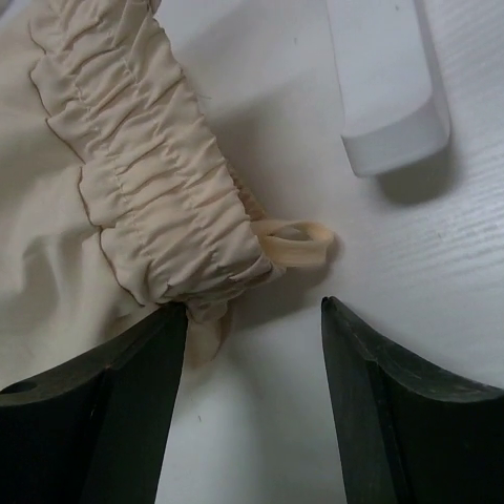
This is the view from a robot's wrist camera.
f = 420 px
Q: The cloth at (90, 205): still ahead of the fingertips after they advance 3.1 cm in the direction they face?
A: no
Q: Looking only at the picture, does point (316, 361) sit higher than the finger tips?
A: no
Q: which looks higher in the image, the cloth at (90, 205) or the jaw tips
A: the cloth at (90, 205)
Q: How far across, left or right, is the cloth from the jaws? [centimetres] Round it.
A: 5 cm to the left
